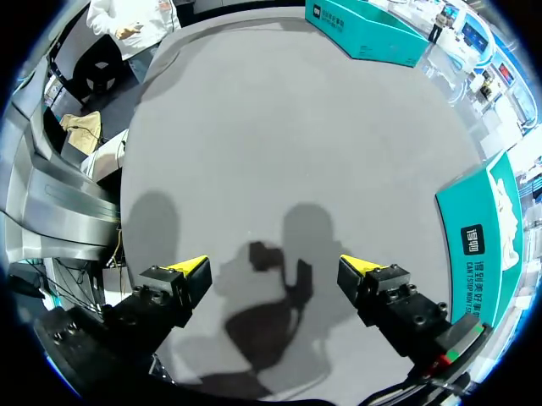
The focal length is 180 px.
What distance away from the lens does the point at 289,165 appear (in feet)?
0.897

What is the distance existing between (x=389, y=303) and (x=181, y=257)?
27.2cm

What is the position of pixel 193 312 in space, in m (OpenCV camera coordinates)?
(-0.126, 0.182, 0.213)

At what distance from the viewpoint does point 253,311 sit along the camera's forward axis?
215 millimetres

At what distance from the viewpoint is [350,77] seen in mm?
333

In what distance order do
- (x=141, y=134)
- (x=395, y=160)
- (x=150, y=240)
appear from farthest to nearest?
(x=141, y=134)
(x=395, y=160)
(x=150, y=240)

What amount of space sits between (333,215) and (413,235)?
0.159 m

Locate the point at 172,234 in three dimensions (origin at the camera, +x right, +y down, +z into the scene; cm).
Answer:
(-16.4, 6.3, 24.8)

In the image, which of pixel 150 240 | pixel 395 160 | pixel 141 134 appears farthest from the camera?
pixel 141 134

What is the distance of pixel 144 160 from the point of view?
287 millimetres

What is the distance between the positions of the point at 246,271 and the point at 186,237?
0.105m

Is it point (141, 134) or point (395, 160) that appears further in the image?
point (141, 134)

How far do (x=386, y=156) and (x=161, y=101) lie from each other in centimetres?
50.8

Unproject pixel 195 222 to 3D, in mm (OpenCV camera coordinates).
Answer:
(-122, 41, 253)

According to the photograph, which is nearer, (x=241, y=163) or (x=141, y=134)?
(x=241, y=163)

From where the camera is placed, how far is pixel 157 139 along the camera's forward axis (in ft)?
0.979

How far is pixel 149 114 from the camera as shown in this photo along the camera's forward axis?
12.66 inches

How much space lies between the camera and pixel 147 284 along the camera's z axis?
59 mm

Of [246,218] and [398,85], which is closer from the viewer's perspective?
[246,218]

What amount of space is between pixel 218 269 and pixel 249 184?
0.134 m

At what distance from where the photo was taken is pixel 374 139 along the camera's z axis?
0.283 m

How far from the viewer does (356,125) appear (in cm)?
29.2

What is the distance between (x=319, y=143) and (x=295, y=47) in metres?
0.338
